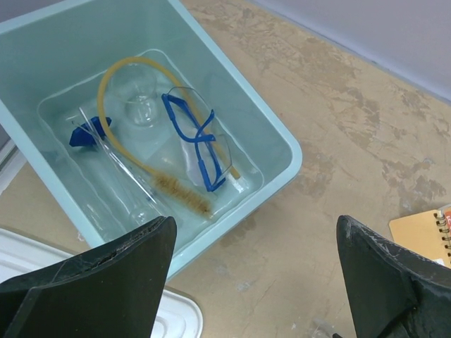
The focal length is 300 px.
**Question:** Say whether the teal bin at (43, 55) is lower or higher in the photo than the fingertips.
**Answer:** The teal bin at (43, 55) is higher in the photo.

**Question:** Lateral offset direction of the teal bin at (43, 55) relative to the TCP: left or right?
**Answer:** The teal bin at (43, 55)? left.

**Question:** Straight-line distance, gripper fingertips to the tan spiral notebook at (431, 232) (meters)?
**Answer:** Something like 0.417 m.

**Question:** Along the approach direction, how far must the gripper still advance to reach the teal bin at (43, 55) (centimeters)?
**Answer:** 23.4 cm along the approach axis.

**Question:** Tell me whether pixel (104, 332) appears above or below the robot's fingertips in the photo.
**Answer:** Pixel (104, 332) appears below the robot's fingertips in the photo.

